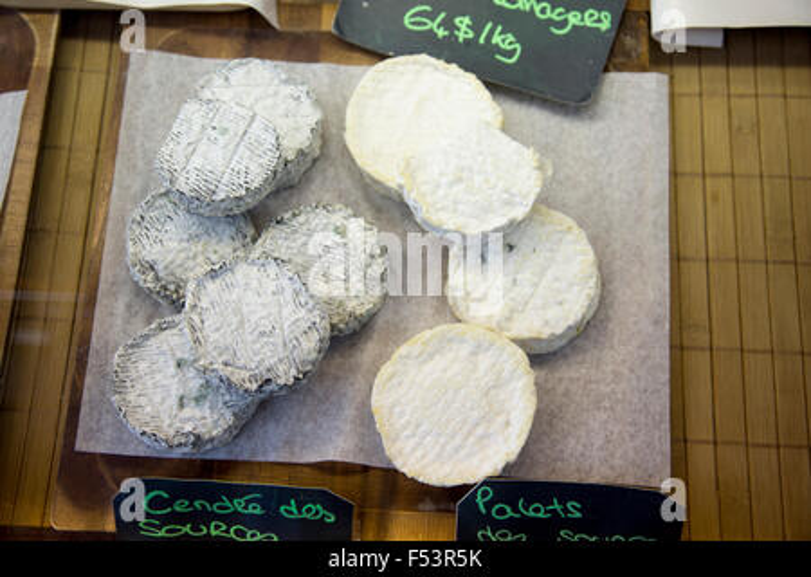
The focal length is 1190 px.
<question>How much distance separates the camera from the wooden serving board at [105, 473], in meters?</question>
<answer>0.589 meters</answer>
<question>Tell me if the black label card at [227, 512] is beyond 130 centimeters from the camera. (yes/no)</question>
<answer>No</answer>
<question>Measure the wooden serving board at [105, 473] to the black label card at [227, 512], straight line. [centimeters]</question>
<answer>7.7 centimeters</answer>
